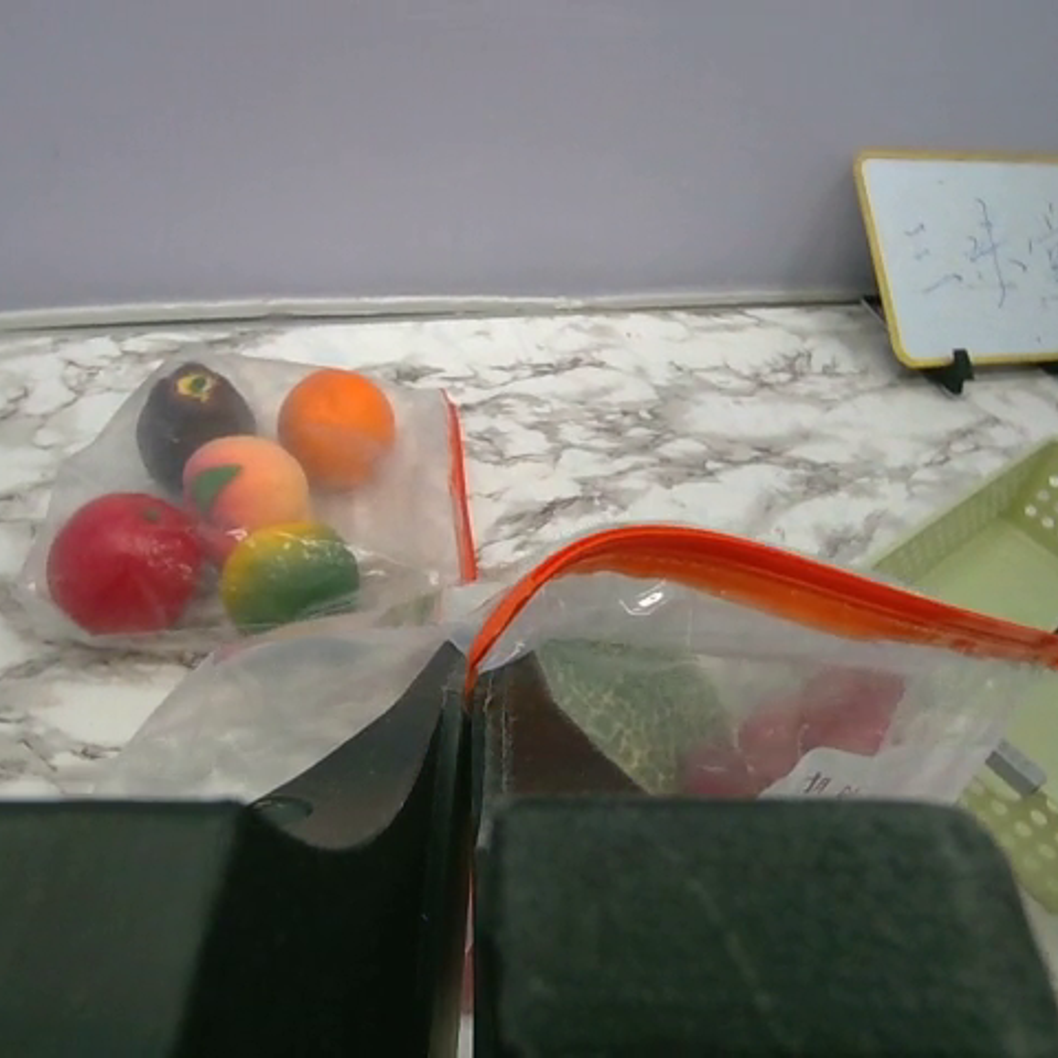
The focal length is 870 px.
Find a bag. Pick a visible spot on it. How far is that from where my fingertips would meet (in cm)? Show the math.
Where the fingertips would meet: pixel (484, 648), depth ≈ 14.9 cm
Bag: pixel (250, 497), depth ≈ 48.0 cm
Forward = object depth - fingertip depth = 48.0 - 14.9 = 33.1 cm
Right of the fingertips ≈ -14.6 cm
Down from the fingertips ≈ -4.3 cm
Straight-line distance = √(forward² + right² + down²) = √(33.1² + (-14.6)² + (-4.3)²) = 36.4 cm
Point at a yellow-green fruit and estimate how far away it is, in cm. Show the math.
Location: (289, 571)
Opposite edges: (222, 589), (354, 556)
Apparent span = √((354 - 222)² + (589 - 556)²) = 136 px
Real span ≈ 7.2 cm
Depth = focal length × real span / apparent span = 870 × 7.2 / 136 = 46.1 cm
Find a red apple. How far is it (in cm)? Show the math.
Location: (128, 556)
Opposite edges: (47, 564), (201, 564)
Apparent span = 201 - 47 = 154 px
Real span ≈ 8.0 cm
Depth = focal length × real span / apparent span = 870 × 8.0 / 154 = 45.2 cm
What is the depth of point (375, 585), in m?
0.499
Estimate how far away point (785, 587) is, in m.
0.175
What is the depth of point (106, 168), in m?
0.636
